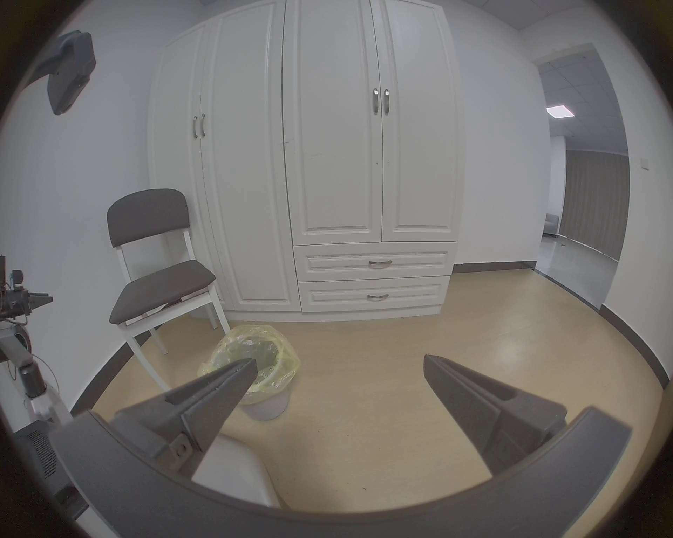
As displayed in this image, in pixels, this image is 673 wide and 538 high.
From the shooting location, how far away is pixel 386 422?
0.482 m

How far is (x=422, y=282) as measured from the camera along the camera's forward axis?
885mm

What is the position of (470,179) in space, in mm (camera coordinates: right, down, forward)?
(1054, -704, 1137)

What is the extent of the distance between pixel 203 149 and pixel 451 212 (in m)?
1.174

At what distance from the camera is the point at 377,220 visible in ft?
2.495

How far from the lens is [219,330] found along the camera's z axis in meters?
0.920

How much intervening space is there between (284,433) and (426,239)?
3.153 ft

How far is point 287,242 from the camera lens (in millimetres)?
799

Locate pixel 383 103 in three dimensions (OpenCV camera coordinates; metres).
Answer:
(0.192, -0.659, 0.557)

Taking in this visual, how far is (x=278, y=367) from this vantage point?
0.451 metres

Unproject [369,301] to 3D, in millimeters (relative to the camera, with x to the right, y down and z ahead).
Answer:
(177, 168, 925)

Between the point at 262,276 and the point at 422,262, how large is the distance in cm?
79.2

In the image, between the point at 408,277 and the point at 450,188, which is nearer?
the point at 450,188

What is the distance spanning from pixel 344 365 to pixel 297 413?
0.277 m

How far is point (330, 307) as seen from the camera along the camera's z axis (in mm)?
940

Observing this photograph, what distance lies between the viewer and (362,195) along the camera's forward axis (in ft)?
2.356

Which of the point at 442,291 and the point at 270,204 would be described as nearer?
the point at 270,204

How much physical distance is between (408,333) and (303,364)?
54.5cm

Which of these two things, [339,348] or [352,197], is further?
[339,348]

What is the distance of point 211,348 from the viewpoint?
30.87 inches

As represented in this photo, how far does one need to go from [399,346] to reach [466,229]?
1.171 metres
